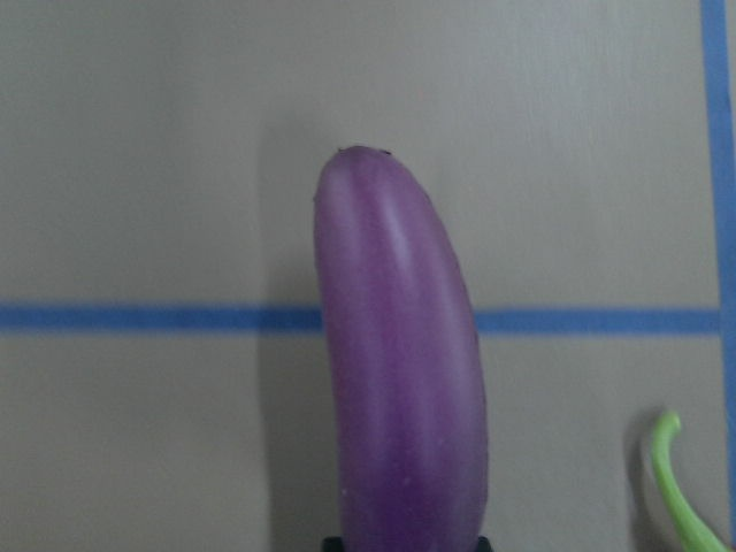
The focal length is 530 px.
line length the spot at (46, 271) to the spot at (426, 171) (cm): 14.4
estimated depth of the spot at (651, 237) (cm): 19.9
the spot at (27, 181) range from camera (cm): 19.8
the spot at (13, 340) distance from viewpoint (cm): 19.4
the spot at (413, 90) z distance from camera (cm): 20.3
the spot at (46, 271) z distance from camera (cm): 19.5
